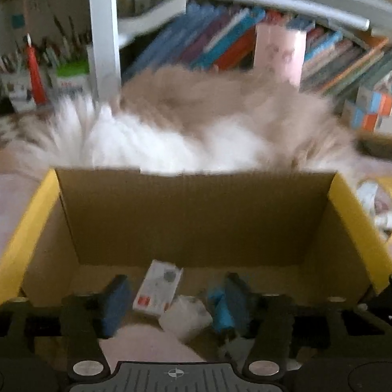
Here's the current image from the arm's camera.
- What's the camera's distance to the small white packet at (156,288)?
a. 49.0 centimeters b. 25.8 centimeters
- b
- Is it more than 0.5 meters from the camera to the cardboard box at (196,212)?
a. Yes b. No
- b
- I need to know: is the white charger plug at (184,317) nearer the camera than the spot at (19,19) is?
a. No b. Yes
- b
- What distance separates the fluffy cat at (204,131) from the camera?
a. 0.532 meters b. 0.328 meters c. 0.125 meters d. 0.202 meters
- b
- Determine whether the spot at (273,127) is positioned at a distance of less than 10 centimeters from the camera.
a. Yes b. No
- b
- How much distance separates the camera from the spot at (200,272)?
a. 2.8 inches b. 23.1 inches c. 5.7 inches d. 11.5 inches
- d
